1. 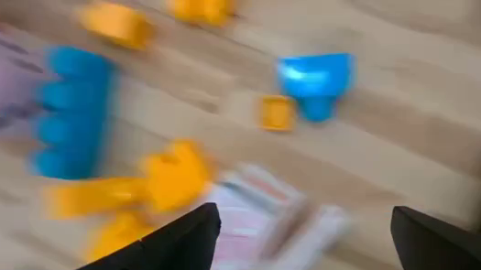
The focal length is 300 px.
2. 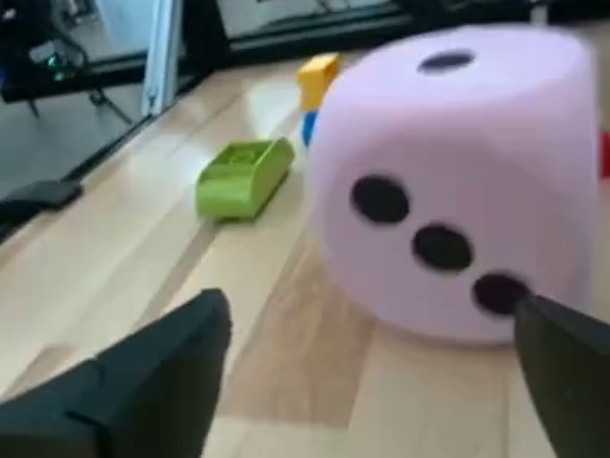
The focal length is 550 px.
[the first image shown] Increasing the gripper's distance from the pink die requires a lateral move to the right.
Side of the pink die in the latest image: right.
